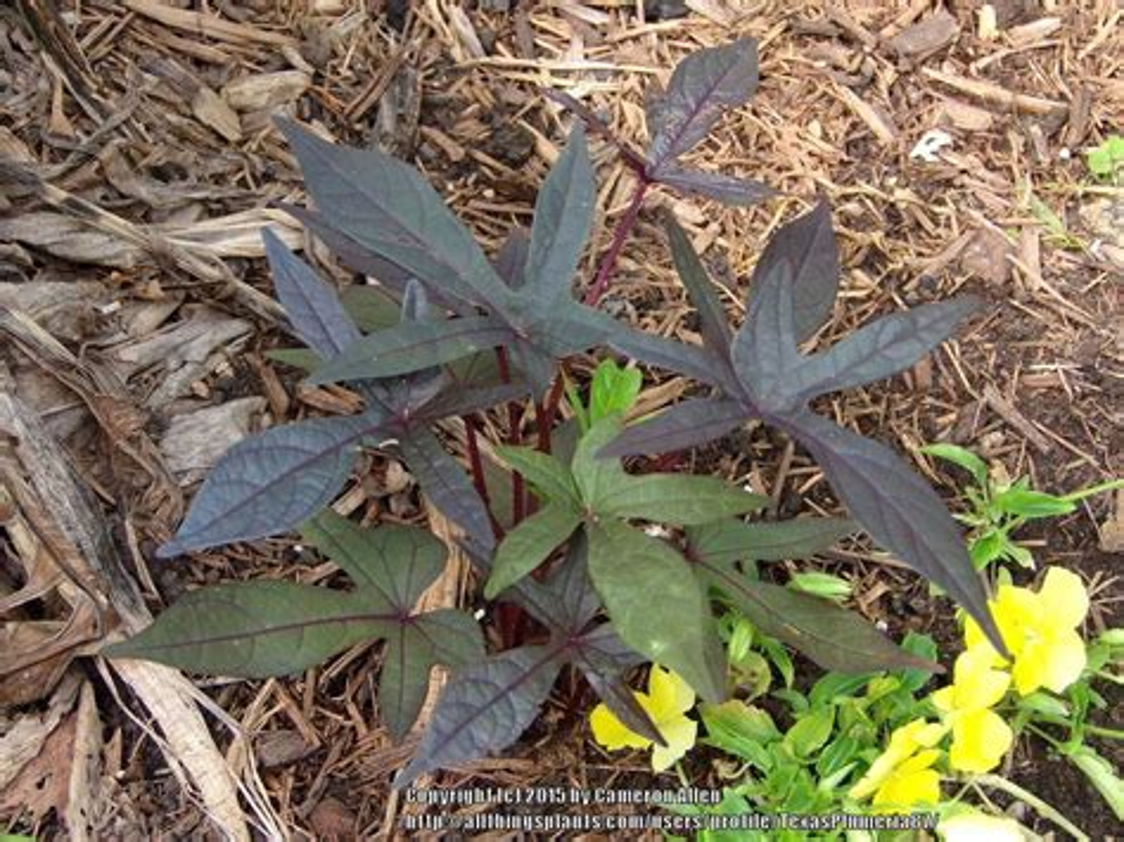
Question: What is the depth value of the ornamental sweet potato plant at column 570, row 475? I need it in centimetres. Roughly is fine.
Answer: About 68 centimetres from the camera.

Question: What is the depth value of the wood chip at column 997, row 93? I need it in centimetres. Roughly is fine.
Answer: About 97 centimetres from the camera.

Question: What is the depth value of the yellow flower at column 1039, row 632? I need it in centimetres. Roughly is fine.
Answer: About 72 centimetres from the camera.

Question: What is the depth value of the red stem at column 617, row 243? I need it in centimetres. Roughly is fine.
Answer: About 75 centimetres from the camera.

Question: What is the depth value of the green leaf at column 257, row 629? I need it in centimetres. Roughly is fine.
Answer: About 67 centimetres from the camera.

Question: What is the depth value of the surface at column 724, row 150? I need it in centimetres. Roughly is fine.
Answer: About 93 centimetres from the camera.

